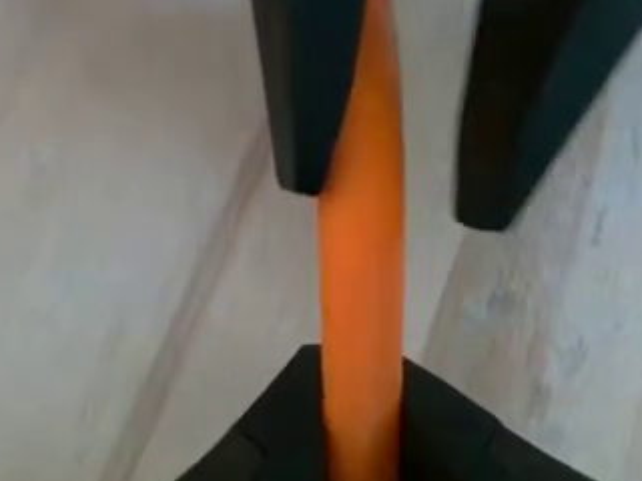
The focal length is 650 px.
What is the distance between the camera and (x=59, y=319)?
0.12 metres

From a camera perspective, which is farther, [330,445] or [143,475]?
[143,475]

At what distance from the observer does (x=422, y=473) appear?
0.07 metres

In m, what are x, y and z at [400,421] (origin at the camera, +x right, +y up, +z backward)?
(0.009, -0.022, -0.079)

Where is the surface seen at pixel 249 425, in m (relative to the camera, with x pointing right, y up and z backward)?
(-0.008, -0.022, -0.075)

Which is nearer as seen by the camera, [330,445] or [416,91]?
[330,445]

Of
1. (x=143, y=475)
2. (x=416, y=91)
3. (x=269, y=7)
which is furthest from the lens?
(x=416, y=91)

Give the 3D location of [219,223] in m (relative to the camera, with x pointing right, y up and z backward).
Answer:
(-0.020, 0.003, -0.129)

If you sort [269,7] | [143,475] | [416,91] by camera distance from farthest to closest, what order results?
[416,91]
[143,475]
[269,7]

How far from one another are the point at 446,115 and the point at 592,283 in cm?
4.8

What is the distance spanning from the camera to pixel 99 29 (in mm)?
132

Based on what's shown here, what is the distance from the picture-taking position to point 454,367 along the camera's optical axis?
0.435 ft

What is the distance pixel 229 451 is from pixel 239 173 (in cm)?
7.4

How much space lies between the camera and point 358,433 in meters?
0.08

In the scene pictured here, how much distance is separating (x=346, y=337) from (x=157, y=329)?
0.185 ft

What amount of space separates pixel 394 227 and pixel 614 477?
89 mm

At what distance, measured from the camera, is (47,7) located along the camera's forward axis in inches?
5.15

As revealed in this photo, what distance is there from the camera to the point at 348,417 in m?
0.08

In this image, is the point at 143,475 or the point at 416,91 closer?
the point at 143,475

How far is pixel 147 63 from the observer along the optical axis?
133 millimetres

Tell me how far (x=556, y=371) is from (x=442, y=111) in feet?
0.20

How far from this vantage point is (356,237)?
0.08 meters
